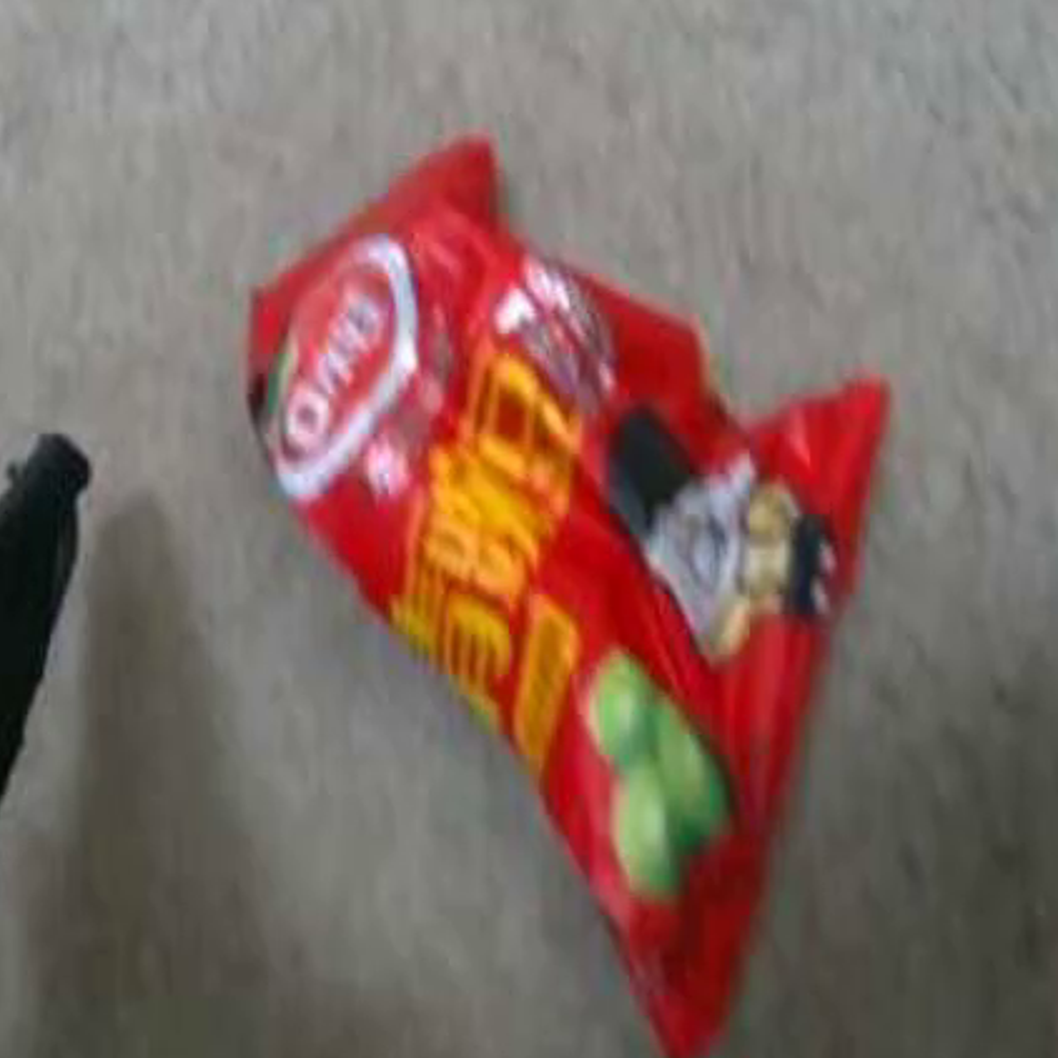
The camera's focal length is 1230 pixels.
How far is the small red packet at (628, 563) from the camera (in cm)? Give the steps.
Actual size: about 4.8 cm
Opposite edges: (454, 682), (883, 390)
Size in pixels = sqrt((883 - 454)^2 + (682 - 390)^2) = 519 px
Depth = focal length * actual size / size in pixels = 1230 * 4.8 / 519 = 11.4 cm
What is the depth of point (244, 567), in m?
0.13
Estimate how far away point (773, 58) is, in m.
0.14
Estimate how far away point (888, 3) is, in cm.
14.1
